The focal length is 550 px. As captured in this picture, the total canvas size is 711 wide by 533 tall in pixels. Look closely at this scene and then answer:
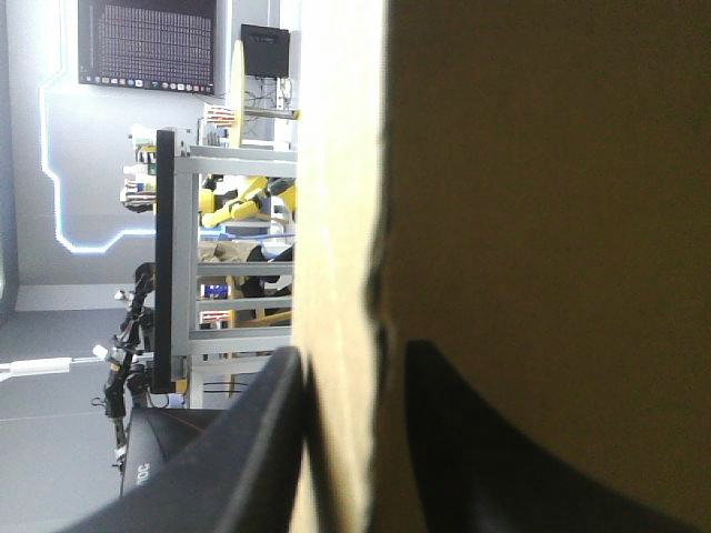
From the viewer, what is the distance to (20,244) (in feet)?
15.985

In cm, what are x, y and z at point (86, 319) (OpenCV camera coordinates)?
(-230.1, 69.7, 480.8)

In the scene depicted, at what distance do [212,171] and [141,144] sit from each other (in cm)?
96.3

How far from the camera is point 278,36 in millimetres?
4870

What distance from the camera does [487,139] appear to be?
113 mm

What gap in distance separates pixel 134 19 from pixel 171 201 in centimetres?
382.3

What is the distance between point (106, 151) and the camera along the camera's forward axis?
15.985 ft

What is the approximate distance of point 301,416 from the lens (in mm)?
106

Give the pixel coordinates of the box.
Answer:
[534, 168]

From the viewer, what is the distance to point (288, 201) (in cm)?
331.7

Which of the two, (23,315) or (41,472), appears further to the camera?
(23,315)

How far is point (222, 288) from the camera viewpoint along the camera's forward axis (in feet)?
10.660

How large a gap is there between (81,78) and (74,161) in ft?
2.332

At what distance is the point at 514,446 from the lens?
7.7 centimetres

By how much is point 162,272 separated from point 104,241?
384.0 centimetres

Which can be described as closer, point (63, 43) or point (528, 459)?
point (528, 459)

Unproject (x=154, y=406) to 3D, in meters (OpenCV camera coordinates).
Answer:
(-0.599, 0.514, 1.690)

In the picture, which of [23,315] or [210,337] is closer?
[210,337]
